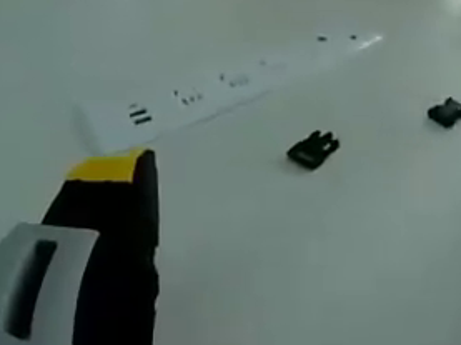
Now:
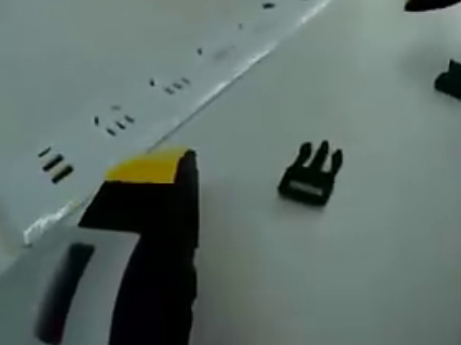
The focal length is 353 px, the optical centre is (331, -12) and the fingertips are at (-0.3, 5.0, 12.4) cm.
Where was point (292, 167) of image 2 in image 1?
[302, 142]
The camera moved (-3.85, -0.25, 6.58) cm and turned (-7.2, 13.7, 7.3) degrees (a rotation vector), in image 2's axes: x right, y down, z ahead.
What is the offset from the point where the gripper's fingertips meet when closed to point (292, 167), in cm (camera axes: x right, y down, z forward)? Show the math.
In image 1: (302, 142)
Lens distortion: large, but it mostly cancels out here
With the camera's turn undone = (302, 142) rotated by (7.2, -13.7, -7.3) degrees = (235, 105)
Disparity in y = 105 − 167 = -62 px
Pixels from centre = 105 − (-12) = 117 px
Depth = (focal length × move down − pixels from centre × move ahead) ÷ disparity = (353 × (-0.25) − 117 × 6.58) ÷ (-62) = (-88.25 − 769.86) ÷ (-62) = -858.11 ÷ (-62) = 13.8 cm
Right of the camera ≈ -1.7 cm
Down from the camera ≈ 7.7 cm
Offset = (right, down, depth) − fingertips = (-1.7, 7.7, 13.8) − (-0.3, 5.0, 12.4) = (-1.4, 2.7, 1.4) cm
Would the fingertips close on that exact spot? no
